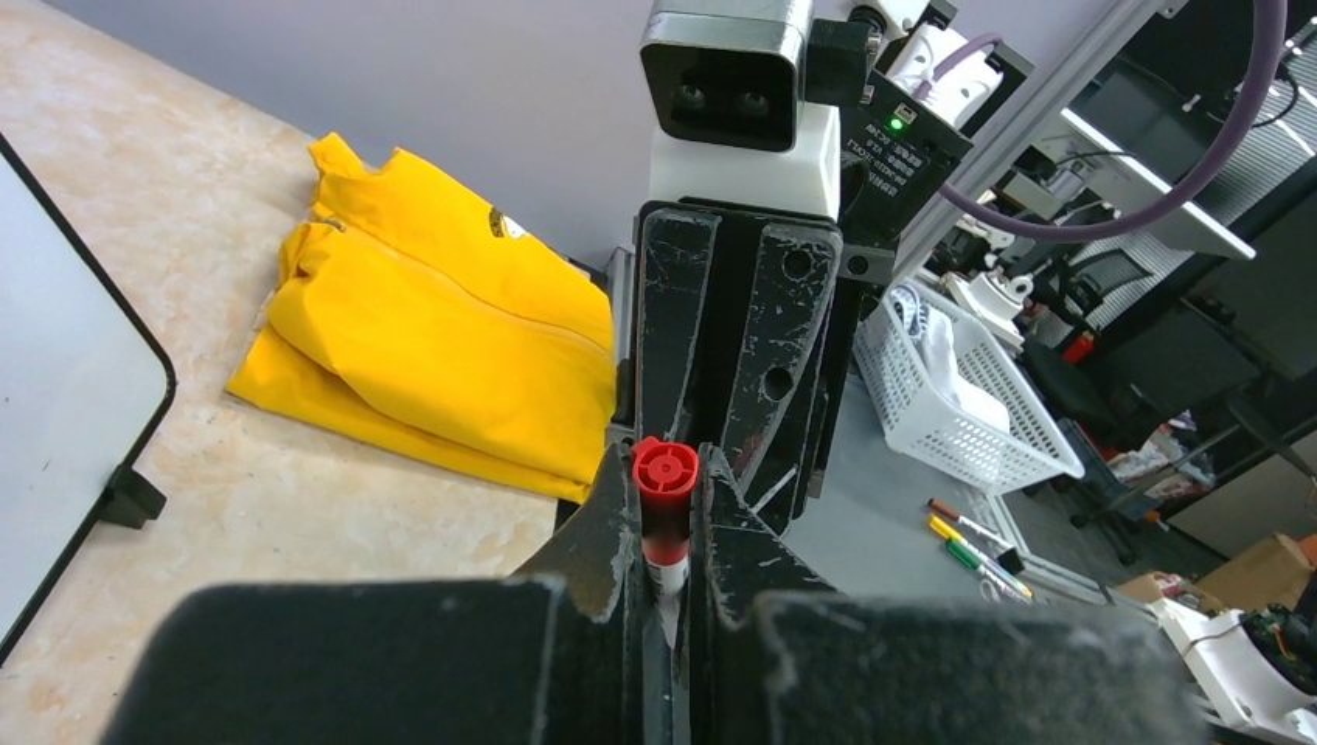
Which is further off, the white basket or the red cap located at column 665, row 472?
white basket
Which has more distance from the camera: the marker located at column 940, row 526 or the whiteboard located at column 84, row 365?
marker
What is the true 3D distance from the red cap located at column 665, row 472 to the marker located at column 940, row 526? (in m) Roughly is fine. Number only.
0.70
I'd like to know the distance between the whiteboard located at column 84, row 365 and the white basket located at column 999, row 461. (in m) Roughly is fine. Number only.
0.88
